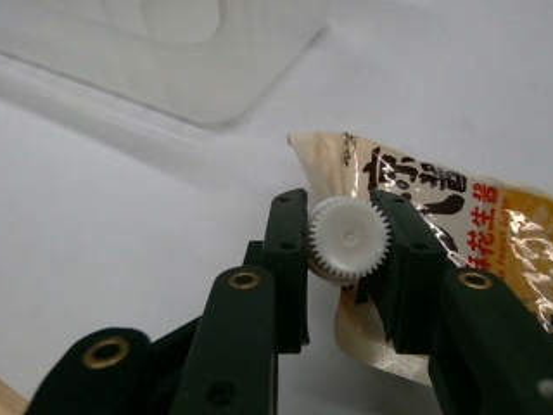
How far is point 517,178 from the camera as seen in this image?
0.529 feet

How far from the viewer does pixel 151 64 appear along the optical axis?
0.576 feet

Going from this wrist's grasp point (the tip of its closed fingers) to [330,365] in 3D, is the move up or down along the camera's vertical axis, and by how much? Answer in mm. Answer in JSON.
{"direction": "down", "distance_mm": 47}

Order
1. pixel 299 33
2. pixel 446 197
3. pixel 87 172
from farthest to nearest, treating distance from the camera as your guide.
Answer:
pixel 299 33 → pixel 87 172 → pixel 446 197

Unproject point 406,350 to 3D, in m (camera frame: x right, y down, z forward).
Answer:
(0.028, 0.030, 0.077)

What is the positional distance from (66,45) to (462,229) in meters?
0.213

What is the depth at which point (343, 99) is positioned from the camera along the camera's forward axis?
20.4 centimetres

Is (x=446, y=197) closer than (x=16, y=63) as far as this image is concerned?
Yes

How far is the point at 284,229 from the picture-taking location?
0.275ft

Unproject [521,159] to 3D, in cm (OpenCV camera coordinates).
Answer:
(11.5, -2.2, 16.8)

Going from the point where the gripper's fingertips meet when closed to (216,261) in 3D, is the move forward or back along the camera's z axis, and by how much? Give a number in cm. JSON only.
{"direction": "forward", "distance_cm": 4.4}

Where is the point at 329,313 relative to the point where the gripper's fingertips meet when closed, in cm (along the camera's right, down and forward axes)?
(0.2, 3.2, 2.4)

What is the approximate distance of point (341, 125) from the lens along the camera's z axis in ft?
0.632

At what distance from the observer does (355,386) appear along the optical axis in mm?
122

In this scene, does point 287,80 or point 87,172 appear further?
point 287,80

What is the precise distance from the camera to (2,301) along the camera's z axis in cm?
15.6

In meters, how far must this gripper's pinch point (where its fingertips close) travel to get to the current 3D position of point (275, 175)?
0.072

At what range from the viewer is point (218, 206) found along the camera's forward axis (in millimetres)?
171

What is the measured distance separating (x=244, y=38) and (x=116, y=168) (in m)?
0.089

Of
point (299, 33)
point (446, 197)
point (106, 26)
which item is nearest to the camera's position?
point (446, 197)

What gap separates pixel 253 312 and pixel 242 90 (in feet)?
0.473

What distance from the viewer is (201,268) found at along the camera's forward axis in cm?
15.4

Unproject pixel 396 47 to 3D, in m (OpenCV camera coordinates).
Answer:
(0.075, -0.099, 0.228)

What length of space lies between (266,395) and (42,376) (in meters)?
0.127

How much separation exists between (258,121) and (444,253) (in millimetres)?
146

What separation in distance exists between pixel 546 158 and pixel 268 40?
0.476ft
